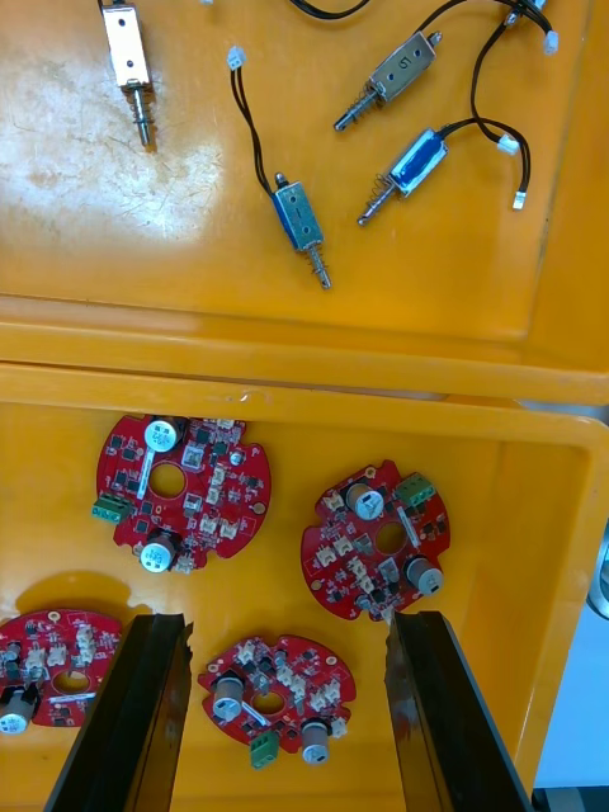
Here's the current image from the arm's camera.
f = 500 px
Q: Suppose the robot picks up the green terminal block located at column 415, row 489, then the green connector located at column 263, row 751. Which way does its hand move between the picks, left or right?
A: left
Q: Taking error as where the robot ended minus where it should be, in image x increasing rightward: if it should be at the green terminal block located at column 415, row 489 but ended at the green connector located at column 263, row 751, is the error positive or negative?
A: negative
